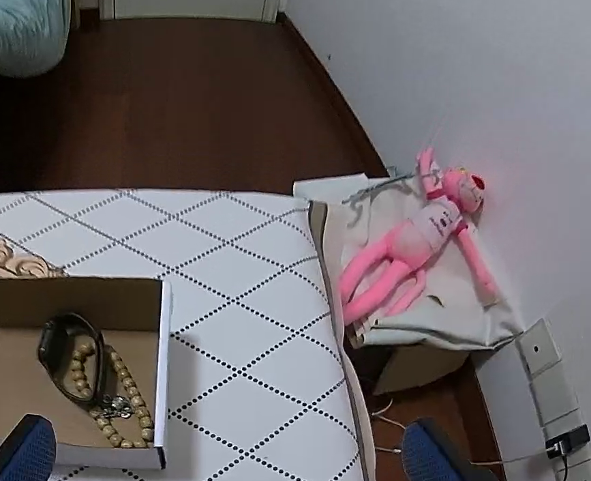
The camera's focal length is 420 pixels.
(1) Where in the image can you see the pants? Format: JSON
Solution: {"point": null}
(2) Kindly provide the distance between the spot at x=285, y=461 and the spot at x=371, y=204. (in centimeters) Format: JSON
Solution: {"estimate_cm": 64.2}
(3) Give a pixel on a pink plush toy, and its distance along the optical axis in centimeters. Format: JSON
Solution: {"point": [422, 239], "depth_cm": 76.7}
